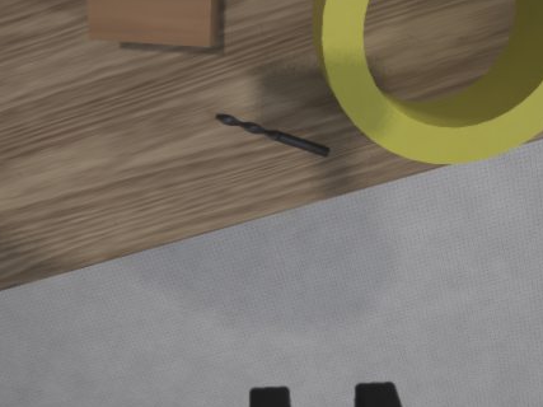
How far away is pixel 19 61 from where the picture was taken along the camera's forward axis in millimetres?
260

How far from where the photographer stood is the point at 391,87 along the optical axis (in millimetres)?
268

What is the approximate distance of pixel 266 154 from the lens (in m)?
0.280

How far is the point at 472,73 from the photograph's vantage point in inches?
10.48

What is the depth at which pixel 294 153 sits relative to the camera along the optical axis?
0.280 metres

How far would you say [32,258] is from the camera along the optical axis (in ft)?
0.984

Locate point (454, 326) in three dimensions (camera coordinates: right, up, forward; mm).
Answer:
(400, -268, 1242)

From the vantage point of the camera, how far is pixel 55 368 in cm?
127.1

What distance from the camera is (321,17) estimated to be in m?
0.217

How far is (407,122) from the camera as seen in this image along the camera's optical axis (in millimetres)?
225
